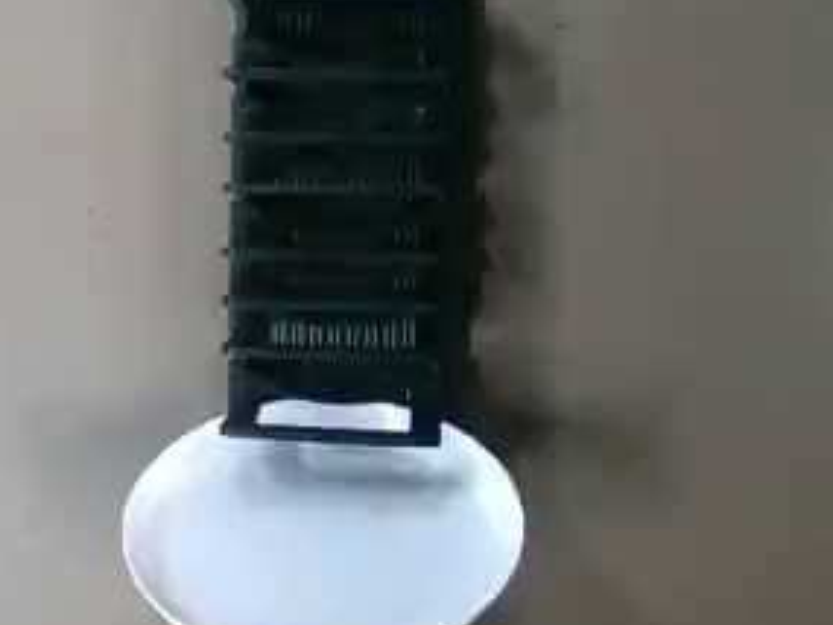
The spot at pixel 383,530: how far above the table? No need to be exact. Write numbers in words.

six centimetres

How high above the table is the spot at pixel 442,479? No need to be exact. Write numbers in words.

four centimetres

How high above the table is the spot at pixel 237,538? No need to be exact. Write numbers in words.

seven centimetres

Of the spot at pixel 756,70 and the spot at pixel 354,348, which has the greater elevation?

the spot at pixel 354,348

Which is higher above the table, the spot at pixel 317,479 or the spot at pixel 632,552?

the spot at pixel 317,479

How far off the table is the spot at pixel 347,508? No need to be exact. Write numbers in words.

five centimetres

